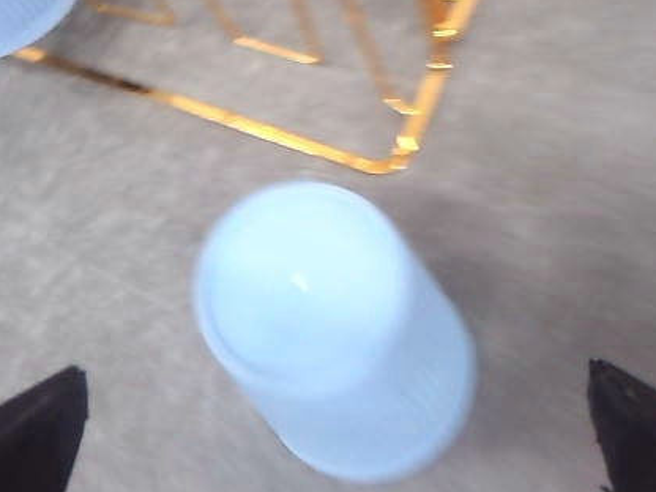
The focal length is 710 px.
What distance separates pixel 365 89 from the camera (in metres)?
0.326

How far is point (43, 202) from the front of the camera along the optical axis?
0.338 metres

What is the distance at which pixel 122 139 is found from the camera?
343mm

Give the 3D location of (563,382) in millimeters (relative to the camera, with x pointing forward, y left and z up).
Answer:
(266, -87, -50)

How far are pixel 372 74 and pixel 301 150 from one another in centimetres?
5.0

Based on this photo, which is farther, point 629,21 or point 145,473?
point 629,21

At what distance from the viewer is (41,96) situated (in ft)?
1.188

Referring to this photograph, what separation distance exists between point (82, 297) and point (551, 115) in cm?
21.8

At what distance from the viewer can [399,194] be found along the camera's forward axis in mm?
304

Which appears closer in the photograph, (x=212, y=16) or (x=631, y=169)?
(x=631, y=169)

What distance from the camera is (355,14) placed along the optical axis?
1.124 ft

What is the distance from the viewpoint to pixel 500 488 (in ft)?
0.845

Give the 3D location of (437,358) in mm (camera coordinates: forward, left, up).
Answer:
(216, -33, -34)

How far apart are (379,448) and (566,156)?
5.76 inches

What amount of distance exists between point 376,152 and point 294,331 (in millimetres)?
151

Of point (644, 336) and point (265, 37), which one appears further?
point (265, 37)

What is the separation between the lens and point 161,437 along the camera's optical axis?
0.287 m

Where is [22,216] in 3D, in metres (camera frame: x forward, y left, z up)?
(0.338, 0.143, 0.014)

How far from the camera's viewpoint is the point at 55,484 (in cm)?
11.0

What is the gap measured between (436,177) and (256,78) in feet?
0.336

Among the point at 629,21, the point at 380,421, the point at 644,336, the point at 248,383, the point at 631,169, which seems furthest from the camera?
the point at 629,21

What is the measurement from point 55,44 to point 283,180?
0.506 ft

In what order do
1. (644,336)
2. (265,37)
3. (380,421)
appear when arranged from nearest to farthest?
(380,421) → (644,336) → (265,37)
